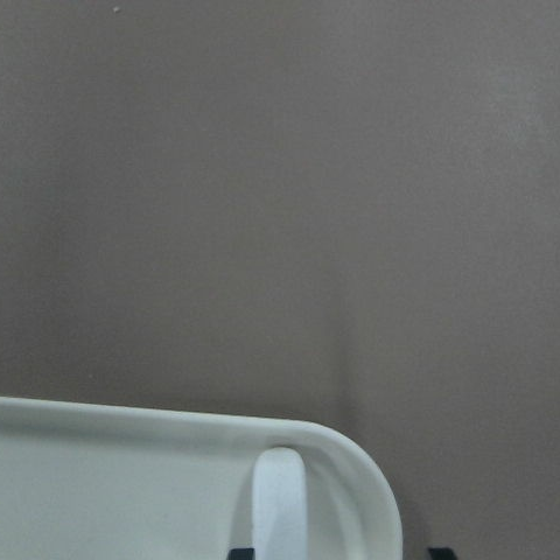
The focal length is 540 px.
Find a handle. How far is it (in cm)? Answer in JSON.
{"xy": [279, 501], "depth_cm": 17.3}
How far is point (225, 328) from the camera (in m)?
0.21
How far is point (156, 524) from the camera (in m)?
0.18
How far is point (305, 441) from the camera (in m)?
0.18
